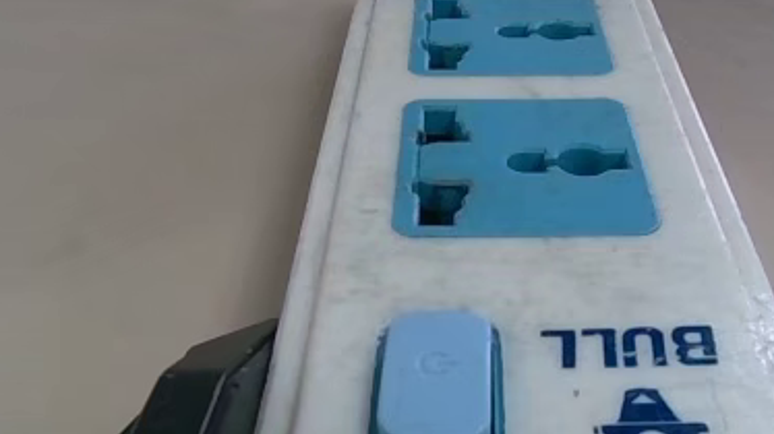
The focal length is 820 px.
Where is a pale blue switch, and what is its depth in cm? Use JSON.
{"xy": [433, 393], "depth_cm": 7.5}
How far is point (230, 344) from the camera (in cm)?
8.7
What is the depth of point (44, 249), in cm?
13.6
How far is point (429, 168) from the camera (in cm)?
10.8
